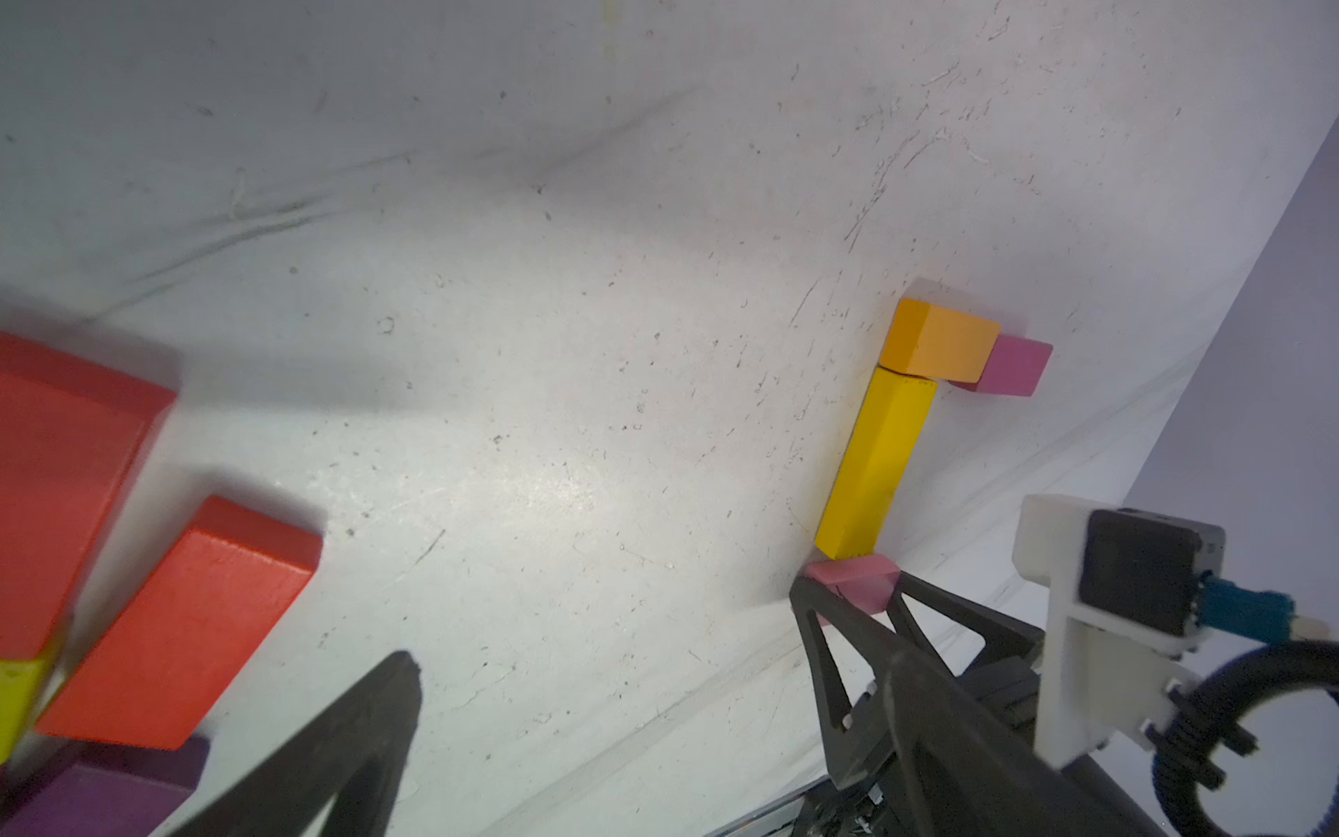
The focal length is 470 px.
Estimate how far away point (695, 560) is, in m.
0.210
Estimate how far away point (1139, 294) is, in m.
0.318
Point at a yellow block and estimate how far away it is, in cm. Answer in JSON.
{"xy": [899, 396], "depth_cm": 21.0}
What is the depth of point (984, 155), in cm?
20.2
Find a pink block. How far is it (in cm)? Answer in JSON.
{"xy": [1015, 364], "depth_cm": 24.6}
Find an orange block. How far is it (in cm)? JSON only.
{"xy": [188, 632], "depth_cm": 11.5}
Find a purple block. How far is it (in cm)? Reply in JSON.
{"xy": [104, 789], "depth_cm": 11.9}
